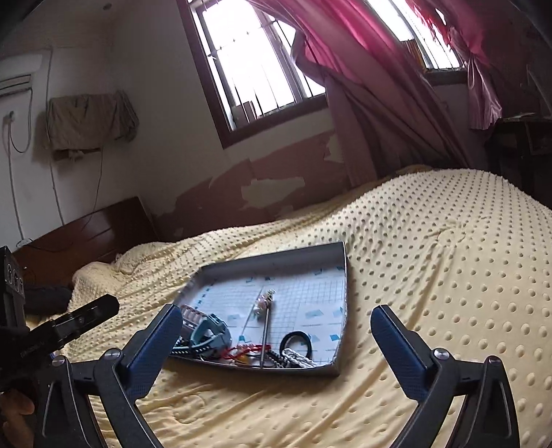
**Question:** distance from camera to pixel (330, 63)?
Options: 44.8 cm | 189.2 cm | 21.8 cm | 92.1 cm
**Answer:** 92.1 cm

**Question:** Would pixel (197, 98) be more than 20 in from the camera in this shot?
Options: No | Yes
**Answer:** Yes

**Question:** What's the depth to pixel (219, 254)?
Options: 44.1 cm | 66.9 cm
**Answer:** 66.9 cm

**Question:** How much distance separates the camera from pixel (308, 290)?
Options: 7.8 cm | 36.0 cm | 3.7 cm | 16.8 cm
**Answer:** 36.0 cm

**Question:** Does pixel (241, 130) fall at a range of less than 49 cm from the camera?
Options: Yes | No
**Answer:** No

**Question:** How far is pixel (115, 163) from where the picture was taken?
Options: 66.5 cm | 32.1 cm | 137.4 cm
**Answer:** 137.4 cm

